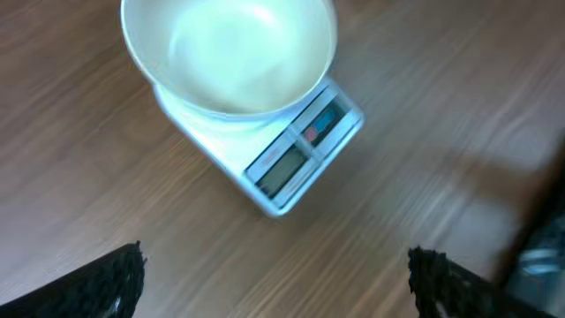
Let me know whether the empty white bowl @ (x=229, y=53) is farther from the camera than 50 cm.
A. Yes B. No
B. No
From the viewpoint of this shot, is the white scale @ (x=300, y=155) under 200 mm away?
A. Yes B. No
B. No
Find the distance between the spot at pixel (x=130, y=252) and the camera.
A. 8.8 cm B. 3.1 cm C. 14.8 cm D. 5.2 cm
A. 8.8 cm
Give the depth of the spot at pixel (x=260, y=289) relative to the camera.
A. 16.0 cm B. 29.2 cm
B. 29.2 cm
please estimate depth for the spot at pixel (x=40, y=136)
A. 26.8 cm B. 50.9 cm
A. 26.8 cm
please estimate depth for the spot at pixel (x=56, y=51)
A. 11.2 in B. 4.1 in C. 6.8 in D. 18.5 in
A. 11.2 in
